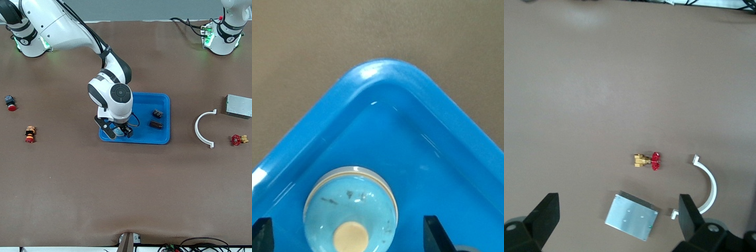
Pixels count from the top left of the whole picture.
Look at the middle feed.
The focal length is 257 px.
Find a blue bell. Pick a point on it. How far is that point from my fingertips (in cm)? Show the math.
Where the fingertips would meet: at (348, 221), depth ≈ 16.4 cm
Blue bell: at (350, 217), depth ≈ 14.9 cm
Ahead = object depth − fingertip depth = 14.9 − 16.4 = -1.5 cm
Right of the fingertips ≈ 0.3 cm
Down from the fingertips ≈ -0.7 cm
Distance = √(ahead² + right² + down²) = √((-1.5)² + 0.3² + (-0.7)²) = 1.7 cm
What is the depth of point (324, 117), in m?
0.149
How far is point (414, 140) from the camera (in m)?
0.183
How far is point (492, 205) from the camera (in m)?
0.189
